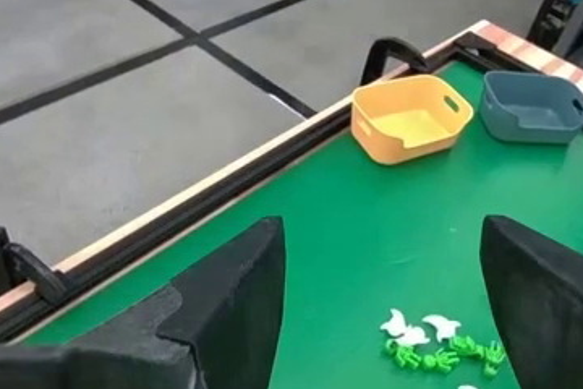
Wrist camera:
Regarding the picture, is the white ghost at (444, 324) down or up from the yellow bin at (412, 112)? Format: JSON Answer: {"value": "down"}
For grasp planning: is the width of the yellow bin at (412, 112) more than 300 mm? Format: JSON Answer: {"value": false}
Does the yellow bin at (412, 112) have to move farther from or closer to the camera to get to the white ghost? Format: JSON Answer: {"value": "closer"}
